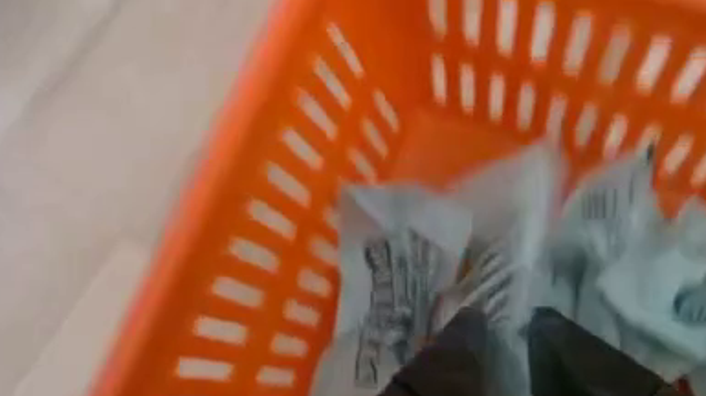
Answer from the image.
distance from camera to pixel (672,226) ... 122 millimeters.
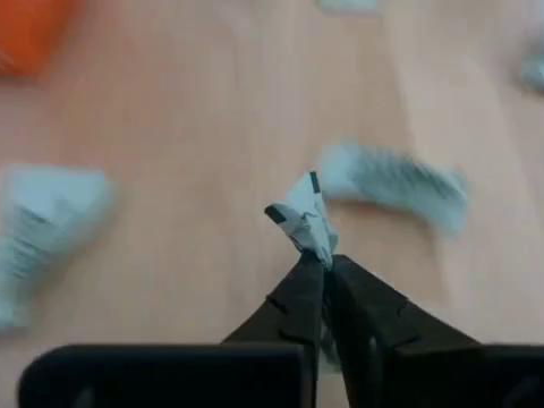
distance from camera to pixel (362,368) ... 73 millimeters.
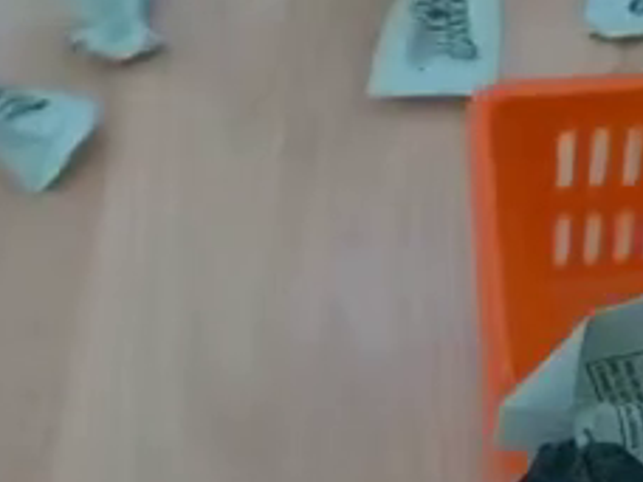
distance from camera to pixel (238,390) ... 214 millimeters.
